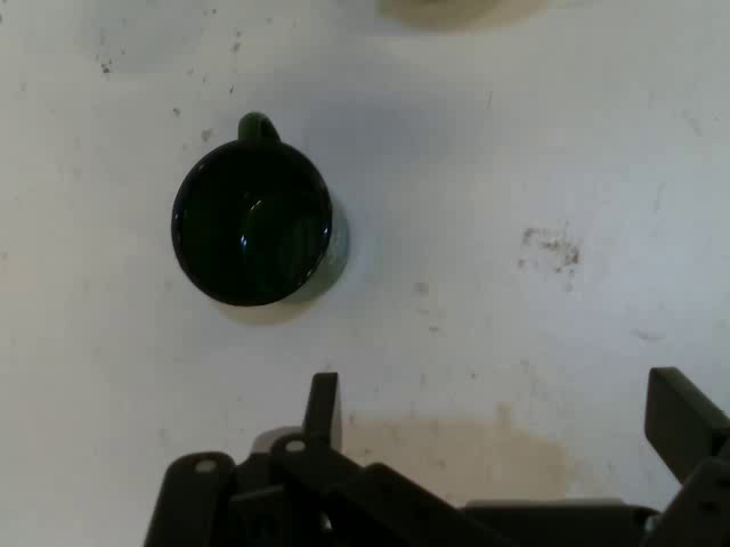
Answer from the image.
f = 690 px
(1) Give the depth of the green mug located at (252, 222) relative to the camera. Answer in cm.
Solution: 44.8 centimetres or so.
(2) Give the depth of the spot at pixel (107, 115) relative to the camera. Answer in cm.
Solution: 48.9 centimetres or so.
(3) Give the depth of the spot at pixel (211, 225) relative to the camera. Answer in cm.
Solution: 41.4 centimetres or so.
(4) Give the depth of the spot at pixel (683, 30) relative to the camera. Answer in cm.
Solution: 40.7 centimetres or so.
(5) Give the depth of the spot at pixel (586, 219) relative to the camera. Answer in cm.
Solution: 40.9 centimetres or so.
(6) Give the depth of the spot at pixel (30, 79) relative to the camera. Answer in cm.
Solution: 50.6 centimetres or so.
